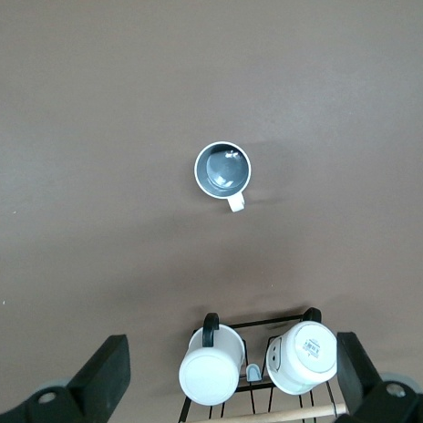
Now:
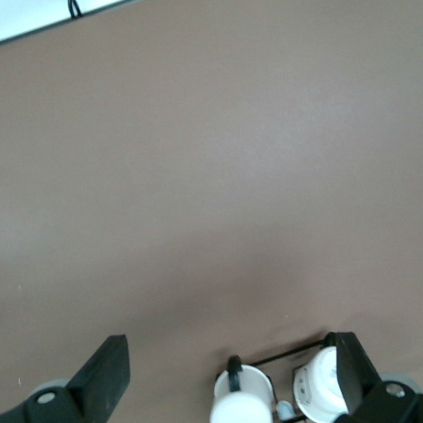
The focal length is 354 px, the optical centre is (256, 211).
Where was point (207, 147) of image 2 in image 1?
[220, 102]
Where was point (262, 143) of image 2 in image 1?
[276, 107]
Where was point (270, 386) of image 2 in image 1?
[243, 349]
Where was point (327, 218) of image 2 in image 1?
[329, 195]
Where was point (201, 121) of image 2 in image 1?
[219, 74]
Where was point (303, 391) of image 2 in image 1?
[274, 359]
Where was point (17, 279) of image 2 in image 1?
[13, 203]
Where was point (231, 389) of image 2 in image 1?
[204, 344]
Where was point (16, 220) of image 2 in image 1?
[20, 144]
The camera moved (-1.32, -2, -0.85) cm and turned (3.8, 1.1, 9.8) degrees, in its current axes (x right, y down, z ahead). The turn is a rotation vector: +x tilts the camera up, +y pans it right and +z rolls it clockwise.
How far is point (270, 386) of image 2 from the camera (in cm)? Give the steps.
Same point in image 1: (243, 349)
Lens distortion: small
With the camera's turn undone = (243, 349) rotated by (-3.8, -1.1, -9.8) degrees = (262, 378)
Shift in x = 262 - 270 = -8 px, too small to triangulate
Estimated depth ≈ 61.1 cm
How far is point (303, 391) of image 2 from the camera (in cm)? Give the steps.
Same point in image 1: (274, 359)
Lens distortion: small
With the camera's turn undone = (274, 359) rotated by (-3.8, -1.1, -9.8) degrees = (295, 382)
Shift in y = 382 - 391 = -9 px, too small to triangulate
Estimated depth ≈ 58.2 cm
